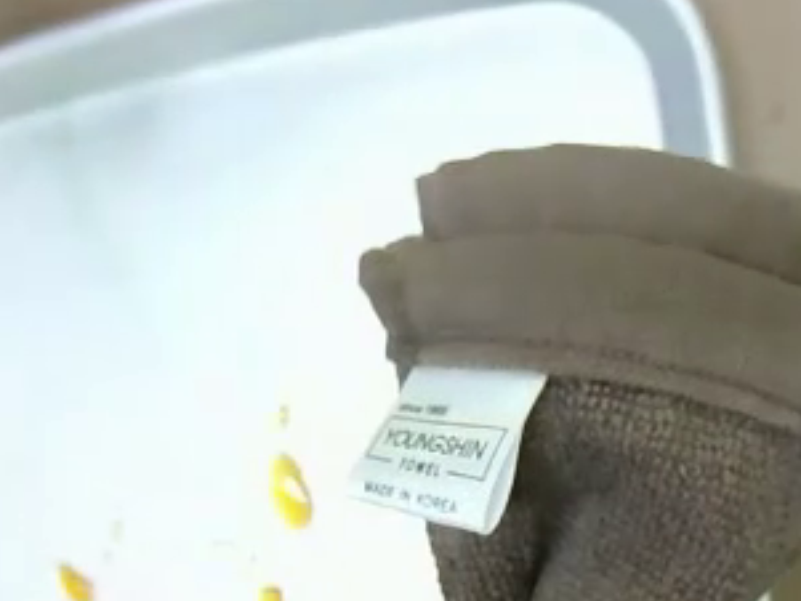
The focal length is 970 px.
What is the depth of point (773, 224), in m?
0.111
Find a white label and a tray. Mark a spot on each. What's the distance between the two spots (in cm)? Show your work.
White label: pixel (443, 453), depth: about 12.0 cm
Tray: pixel (99, 232), depth: about 28.9 cm
Difference across the image: about 13.6 cm
Depth difference = 28.9 - 12.0 = 16.9 cm
Total distance = sqrt(difference across the image^2 + depth difference^2) = sqrt(13.6^2 + 16.9^2) = 21.7 cm
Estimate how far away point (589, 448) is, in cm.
11.3
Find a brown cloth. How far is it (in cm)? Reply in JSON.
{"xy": [733, 339], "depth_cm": 10.8}
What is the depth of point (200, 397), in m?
0.286
